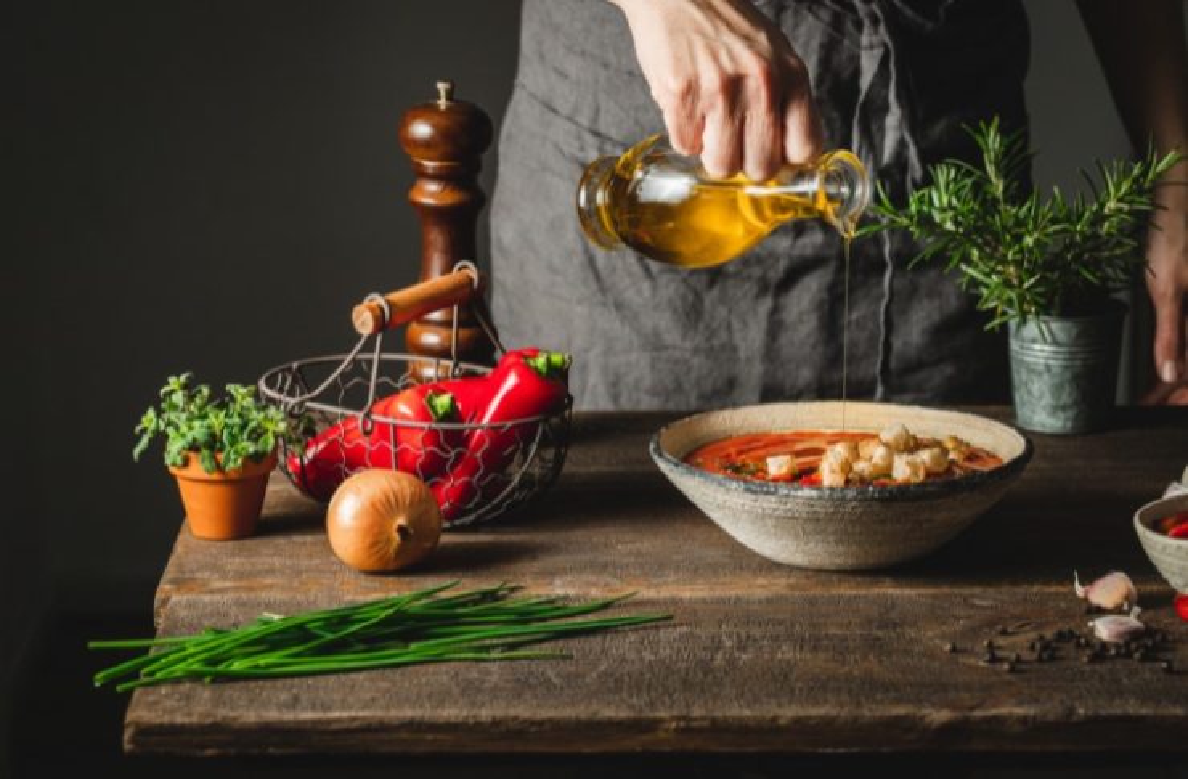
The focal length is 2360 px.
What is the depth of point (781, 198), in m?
1.380
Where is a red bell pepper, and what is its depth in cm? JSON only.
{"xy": [496, 440], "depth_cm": 132.2}
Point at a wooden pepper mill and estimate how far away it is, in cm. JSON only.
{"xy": [445, 217], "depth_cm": 154.6}
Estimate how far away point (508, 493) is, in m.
1.333
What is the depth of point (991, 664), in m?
1.152
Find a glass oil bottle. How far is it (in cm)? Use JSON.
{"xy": [710, 206], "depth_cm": 139.2}
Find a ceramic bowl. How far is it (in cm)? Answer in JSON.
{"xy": [840, 508], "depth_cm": 120.6}
